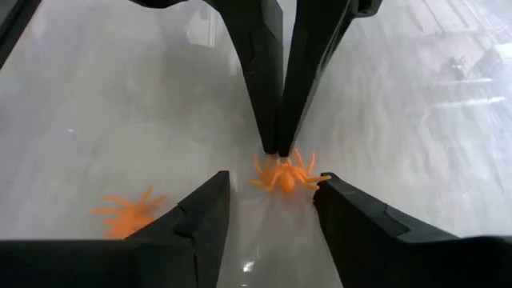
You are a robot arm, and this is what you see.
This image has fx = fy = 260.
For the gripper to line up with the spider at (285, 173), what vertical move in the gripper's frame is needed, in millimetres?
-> up by 10 mm
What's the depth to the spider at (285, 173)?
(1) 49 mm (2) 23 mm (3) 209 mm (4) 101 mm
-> (4)
